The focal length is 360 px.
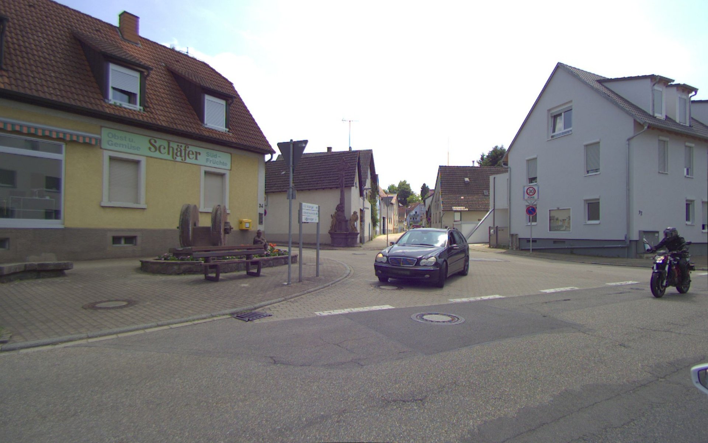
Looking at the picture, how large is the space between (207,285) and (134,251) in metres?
7.26

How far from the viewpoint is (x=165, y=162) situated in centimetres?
1396

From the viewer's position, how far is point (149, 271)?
959 cm

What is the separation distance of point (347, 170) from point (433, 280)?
18299 millimetres

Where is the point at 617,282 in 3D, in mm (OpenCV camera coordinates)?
(7103, 1523, 9896)

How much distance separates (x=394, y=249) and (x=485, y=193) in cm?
4024

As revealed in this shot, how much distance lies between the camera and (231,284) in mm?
7810

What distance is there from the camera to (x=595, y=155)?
20.2 meters

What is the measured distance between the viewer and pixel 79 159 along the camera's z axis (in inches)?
465

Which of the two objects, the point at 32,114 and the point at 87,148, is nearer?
the point at 32,114

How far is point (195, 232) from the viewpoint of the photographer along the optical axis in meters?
10.9

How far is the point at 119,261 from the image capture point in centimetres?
1111

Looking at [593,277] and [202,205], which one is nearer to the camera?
[593,277]

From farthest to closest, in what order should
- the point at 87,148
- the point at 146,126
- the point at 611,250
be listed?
the point at 611,250 > the point at 146,126 > the point at 87,148

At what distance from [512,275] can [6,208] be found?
16.4 meters

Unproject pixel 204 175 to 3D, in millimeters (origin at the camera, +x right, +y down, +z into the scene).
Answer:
(-6479, -1961, 15402)

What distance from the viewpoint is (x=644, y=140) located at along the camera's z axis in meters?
18.9

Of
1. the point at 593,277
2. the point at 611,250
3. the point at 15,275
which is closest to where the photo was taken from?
the point at 15,275

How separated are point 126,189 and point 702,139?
3017cm

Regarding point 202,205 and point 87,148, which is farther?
point 202,205

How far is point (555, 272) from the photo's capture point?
11.6 metres

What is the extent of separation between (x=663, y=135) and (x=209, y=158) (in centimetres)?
2329

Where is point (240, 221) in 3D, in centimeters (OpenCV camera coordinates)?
(-525, -11, 1638)
